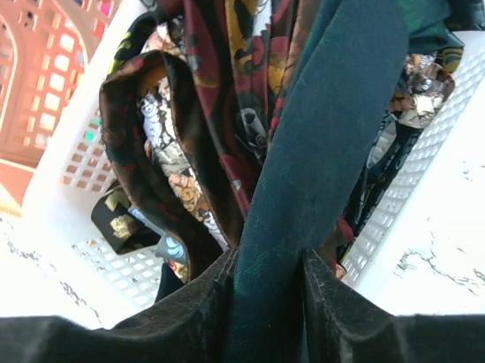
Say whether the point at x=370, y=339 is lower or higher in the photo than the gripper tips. lower
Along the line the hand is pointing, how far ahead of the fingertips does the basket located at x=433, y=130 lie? approx. 12 cm
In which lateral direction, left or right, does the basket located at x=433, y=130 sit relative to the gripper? right
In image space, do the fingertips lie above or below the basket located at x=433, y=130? below
